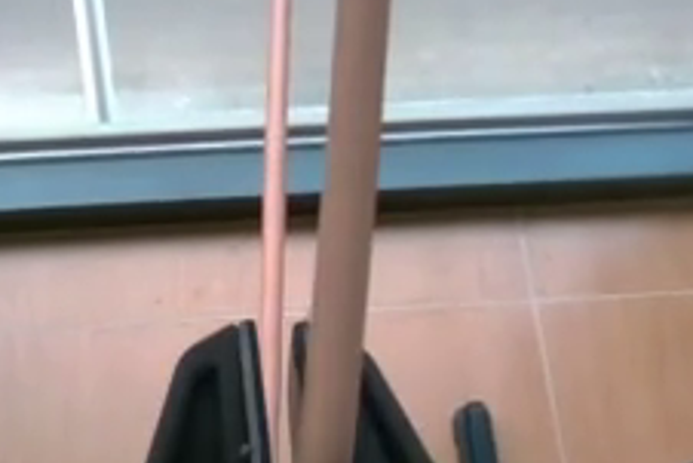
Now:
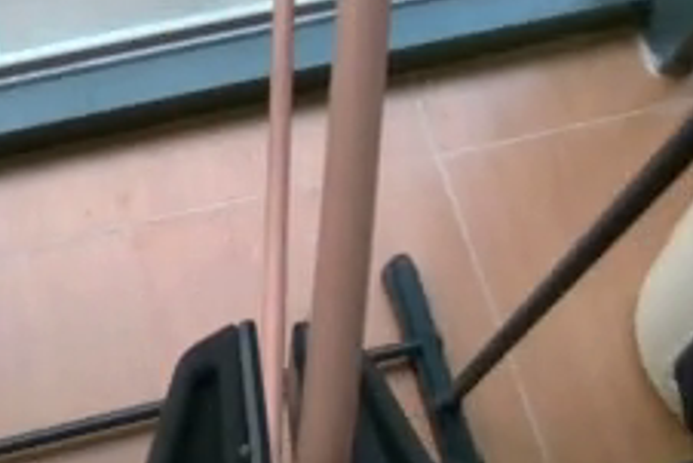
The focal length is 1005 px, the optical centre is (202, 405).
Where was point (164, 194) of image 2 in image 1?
[241, 293]
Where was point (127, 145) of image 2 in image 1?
[212, 236]
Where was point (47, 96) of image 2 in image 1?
[139, 174]
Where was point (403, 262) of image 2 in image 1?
[477, 409]
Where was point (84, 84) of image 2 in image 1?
[179, 167]
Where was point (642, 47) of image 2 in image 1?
out of view
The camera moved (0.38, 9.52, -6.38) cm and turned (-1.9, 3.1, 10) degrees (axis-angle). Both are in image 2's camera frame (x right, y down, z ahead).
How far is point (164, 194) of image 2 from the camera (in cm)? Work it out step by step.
Match in image 1: (241, 293)
Lens distortion: small
Corrected for the turn = (241, 293) rotated by (1.9, -3.1, -10) degrees = (164, 259)
Disparity in y = 259 − 194 = 65 px
Pixels from centre = 259 − 405 = -146 px
Depth = (focal length × move down − pixels from centre × move ahead) ÷ disparity = (1005 × 9.52 − (-146) × (-6.38)) ÷ 65 = (9567.6 − 931.48) ÷ 65 = 8636.12 ÷ 65 = 132.9 cm
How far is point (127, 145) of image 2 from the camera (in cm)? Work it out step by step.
Match in image 1: (212, 236)
Lens distortion: small
Corrected for the turn = (212, 236) rotated by (1.9, -3.1, -10) degrees = (125, 207)
Disparity in y = 207 − 145 = 62 px
Pixels from centre = 207 − 405 = -198 px
Depth = (focal length × move down − pixels from centre × move ahead) ÷ disparity = (1005 × 9.52 − (-198) × (-6.38)) ÷ 62 = (9567.6 − 1263.24) ÷ 62 = 8304.36 ÷ 62 = 133.9 cm
